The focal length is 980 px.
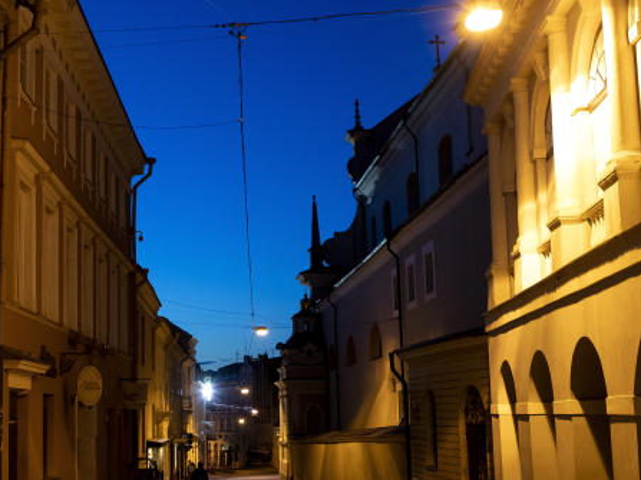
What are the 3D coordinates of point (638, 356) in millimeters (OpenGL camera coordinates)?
(3588, -1336, -11622)

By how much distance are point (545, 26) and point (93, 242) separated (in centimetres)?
1308

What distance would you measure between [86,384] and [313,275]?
131 ft

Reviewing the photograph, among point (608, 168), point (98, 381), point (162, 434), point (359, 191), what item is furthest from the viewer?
point (359, 191)

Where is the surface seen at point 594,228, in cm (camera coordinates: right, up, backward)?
(381, 14, -1437)

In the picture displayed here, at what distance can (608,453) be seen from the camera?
566 inches

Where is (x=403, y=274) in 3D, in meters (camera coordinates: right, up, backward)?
(2.87, -1.23, -35.07)

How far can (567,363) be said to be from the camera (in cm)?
1455

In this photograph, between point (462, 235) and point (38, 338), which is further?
point (462, 235)

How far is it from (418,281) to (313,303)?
26.2m

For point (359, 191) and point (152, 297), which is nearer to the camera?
point (152, 297)

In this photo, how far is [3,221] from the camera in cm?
1552

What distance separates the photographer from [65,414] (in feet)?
66.3

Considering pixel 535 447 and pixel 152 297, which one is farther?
pixel 152 297

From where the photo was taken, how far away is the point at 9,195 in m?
16.0

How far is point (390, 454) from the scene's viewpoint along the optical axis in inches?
1275

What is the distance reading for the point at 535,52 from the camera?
1695 centimetres

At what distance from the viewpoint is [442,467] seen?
26932 mm

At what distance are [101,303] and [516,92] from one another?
12.8 meters

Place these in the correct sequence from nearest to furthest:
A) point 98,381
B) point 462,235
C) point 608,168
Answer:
1. point 608,168
2. point 98,381
3. point 462,235

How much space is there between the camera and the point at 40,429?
17998 mm

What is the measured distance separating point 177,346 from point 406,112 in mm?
17825

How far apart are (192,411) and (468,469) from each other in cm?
4193
